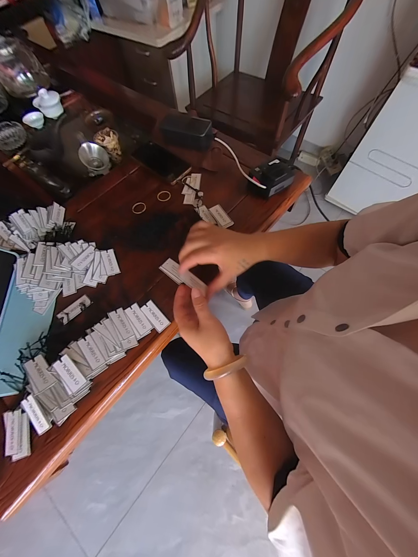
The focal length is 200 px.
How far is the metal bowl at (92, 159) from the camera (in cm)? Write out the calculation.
Edge pixels: (78, 157), (109, 157)
Actual span ≈ 8.4 cm
Span in the image = 109 − 78 = 31 px
Distance from the camera = focal length × actual span / span in the image = 200 × 8.4 / 31 = 54.2 cm
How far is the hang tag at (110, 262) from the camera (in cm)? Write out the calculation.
Edge pixels: (106, 250), (114, 275)
Actual span ≈ 5.3 cm
Span in the image = √((114 − 106)² + (275 − 250)²) = 26 px
Distance from the camera = focal length × actual span / span in the image = 200 × 5.3 / 26 = 40.8 cm
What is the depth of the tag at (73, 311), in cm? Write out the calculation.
Edge pixels: (59, 320), (89, 298)
Actual span ≈ 6.9 cm
Span in the image = √((89 − 59)² + (320 − 298)²) = 37 px
Distance from the camera = focal length × actual span / span in the image = 200 × 6.9 / 37 = 37.3 cm
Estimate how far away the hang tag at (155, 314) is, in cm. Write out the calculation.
Edge pixels: (144, 304), (165, 329)
Actual span ≈ 5.8 cm
Span in the image = √((165 − 144)² + (329 − 304)²) = 33 px
Distance from the camera = focal length × actual span / span in the image = 200 × 5.8 / 33 = 35.2 cm
